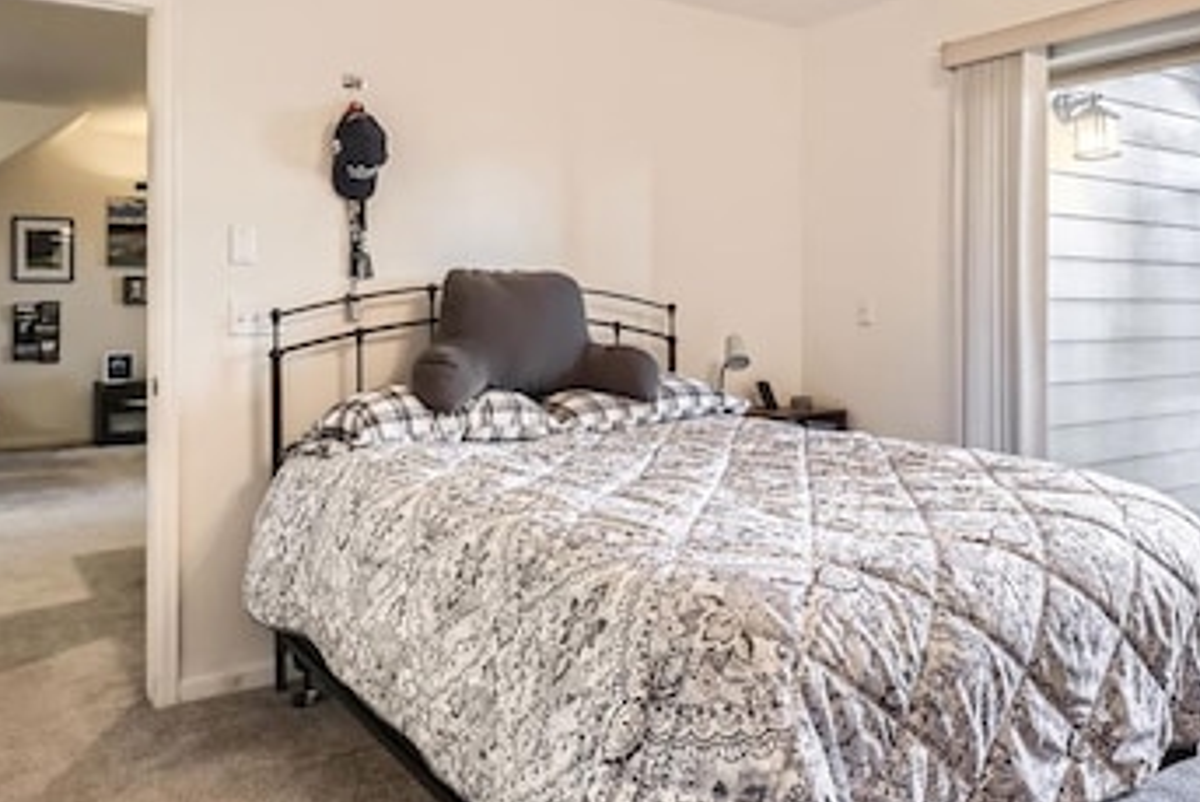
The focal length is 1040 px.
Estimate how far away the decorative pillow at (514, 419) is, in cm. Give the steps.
Edges: (463, 425), (558, 422)
Real span: about 28.5 cm
Apparent span = sqrt((558 - 463)^2 + (425 - 422)^2) = 95 px
Depth = focal length * real span / apparent span = 1040 * 28.5 / 95 = 312.0 cm
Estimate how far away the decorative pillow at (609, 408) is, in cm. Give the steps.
Edges: (547, 412), (659, 408)
Real span: about 35.5 cm
Apparent span = sqrt((659 - 547)^2 + (412 - 408)^2) = 112 px
Depth = focal length * real span / apparent span = 1040 * 35.5 / 112 = 329.6 cm
